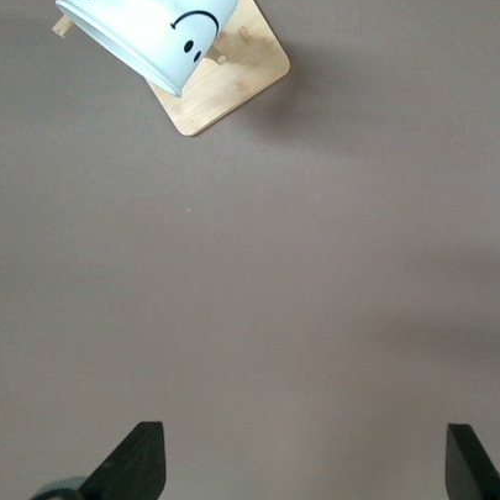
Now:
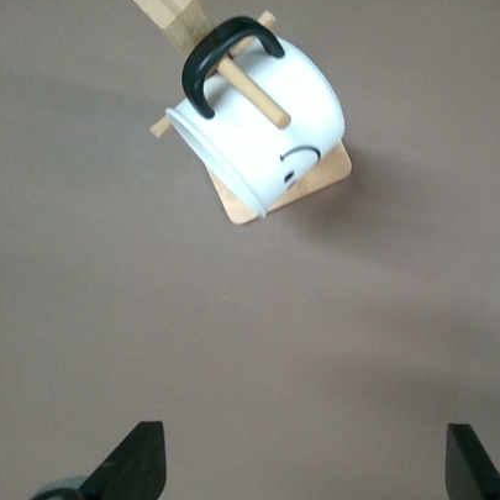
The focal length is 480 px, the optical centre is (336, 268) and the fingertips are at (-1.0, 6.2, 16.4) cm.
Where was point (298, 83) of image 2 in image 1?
out of view
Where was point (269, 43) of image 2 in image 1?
out of view
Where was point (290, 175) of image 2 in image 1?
[190, 44]
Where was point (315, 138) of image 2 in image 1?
[201, 1]
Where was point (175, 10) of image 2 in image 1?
out of view
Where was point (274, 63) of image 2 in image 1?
out of view
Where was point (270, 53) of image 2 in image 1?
out of view
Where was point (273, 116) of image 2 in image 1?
out of view
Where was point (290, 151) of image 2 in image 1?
[180, 17]
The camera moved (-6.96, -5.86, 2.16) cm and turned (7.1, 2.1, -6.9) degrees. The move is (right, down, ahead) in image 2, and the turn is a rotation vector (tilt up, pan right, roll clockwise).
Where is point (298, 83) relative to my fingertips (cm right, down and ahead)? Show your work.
Same point in image 1: out of view, so can't triangulate
Estimated depth ≈ 29.1 cm
Right of the camera = (x - centre x) * depth / focal length = (298 - 336) * 29.1 / 480 = -2.3 cm
Down from the camera = (y - centre y) * depth / focal length = (83 - 268) * 29.1 / 480 = -11.2 cm
From the fingertips = (right, down, depth) - fingertips = (-2.3, -11.2, 29.1) - (-1.0, 6.2, 16.4) = (-1.3, -17.4, 12.7) cm
Is that point where the fingertips would close? no
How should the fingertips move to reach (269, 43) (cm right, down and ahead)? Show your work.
Same point in image 1: out of view, so can't triangulate
Estimated depth ≈ 27.6 cm
Right of the camera = (x - centre x) * depth / focal length = (269 - 336) * 27.6 / 480 = -3.9 cm
Down from the camera = (y - centre y) * depth / focal length = (43 - 268) * 27.6 / 480 = -12.9 cm
From the fingertips = (right, down, depth) - fingertips = (-3.9, -12.9, 27.6) - (-1.0, 6.2, 16.4) = (-2.9, -19.1, 11.2) cm
Is that point where the fingertips would close? no
